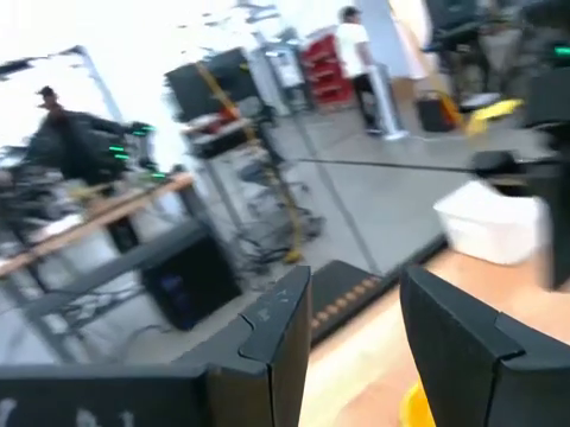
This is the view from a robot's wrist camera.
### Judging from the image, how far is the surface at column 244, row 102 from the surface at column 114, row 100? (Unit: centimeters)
Straight line: 134.7 centimeters.

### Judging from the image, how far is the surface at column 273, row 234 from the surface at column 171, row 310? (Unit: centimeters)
Straight line: 116.0 centimeters.

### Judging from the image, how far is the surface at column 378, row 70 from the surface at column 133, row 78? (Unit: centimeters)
Straight line: 283.3 centimeters.

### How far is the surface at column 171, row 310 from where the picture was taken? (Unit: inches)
It's 105.5 inches away.

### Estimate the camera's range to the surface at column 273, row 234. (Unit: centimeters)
It's roughly 350.7 centimeters from the lens.

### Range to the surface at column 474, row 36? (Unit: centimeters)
400.6 centimeters or so.

